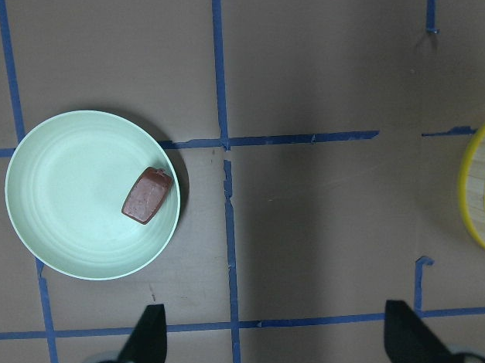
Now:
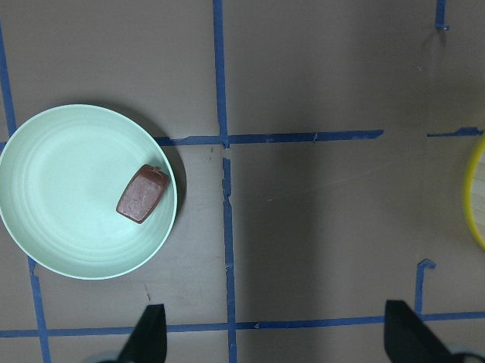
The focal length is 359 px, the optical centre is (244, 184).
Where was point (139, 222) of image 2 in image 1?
[144, 222]
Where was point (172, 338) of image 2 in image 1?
[177, 338]
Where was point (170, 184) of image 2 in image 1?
[173, 186]
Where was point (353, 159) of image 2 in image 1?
[351, 159]
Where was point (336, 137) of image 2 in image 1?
[334, 138]
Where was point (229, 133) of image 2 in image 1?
[229, 135]
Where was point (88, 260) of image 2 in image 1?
[94, 261]
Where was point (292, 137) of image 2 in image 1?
[290, 139]
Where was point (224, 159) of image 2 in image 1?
[225, 161]
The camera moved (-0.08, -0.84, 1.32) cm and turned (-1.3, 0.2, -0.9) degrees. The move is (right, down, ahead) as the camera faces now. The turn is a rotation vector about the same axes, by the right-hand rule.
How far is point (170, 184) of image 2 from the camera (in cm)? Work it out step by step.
Match in image 1: (173, 186)
Lens distortion: small
Corrected for the turn = (173, 186) rotated by (1.3, -0.2, 0.9) degrees = (172, 177)
Parallax in y = 177 - 184 = -7 px, too small to triangulate
Depth ~ 40.5 cm
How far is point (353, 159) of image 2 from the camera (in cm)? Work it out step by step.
Match in image 1: (351, 159)
Lens distortion: small
Corrected for the turn = (351, 159) rotated by (1.3, -0.2, 0.9) degrees = (350, 153)
Parallax in y = 153 - 159 = -6 px, too small to triangulate
Depth ~ 42.4 cm
